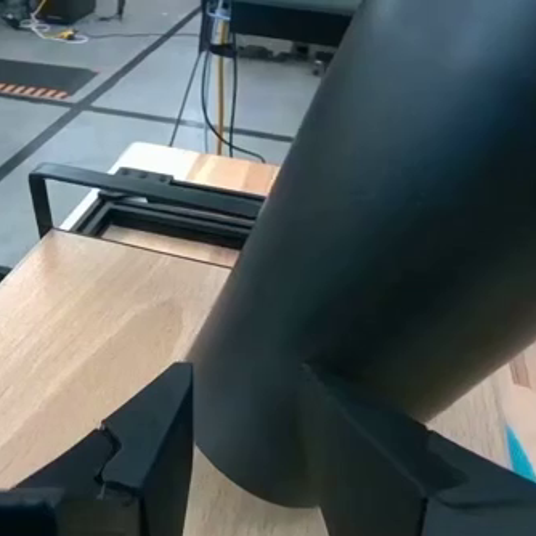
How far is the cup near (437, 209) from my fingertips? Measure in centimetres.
About 5.1cm
